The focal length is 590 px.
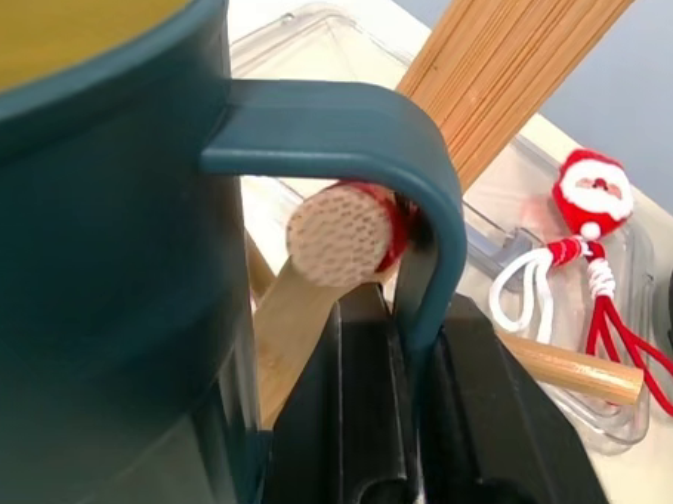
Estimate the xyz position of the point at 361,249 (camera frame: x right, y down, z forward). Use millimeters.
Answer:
(4, 0, 85)

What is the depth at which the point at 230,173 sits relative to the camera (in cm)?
6.4

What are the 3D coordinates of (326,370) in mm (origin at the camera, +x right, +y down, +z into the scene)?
(-1, 15, 72)

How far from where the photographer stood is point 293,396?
0.070 meters

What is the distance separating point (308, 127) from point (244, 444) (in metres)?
0.059

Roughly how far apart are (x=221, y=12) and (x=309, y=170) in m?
0.020

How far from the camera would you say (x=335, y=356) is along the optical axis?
0.074 m

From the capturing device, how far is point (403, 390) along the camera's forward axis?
0.067 meters

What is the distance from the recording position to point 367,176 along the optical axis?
6.4cm

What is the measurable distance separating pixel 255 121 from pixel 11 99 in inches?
1.04

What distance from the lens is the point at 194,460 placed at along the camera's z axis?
8.3 cm

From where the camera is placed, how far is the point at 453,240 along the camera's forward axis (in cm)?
6.5

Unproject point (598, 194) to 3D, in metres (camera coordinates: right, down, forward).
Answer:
(0.183, -0.040, 0.414)

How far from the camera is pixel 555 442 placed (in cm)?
6.2

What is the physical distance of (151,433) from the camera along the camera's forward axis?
0.074 metres
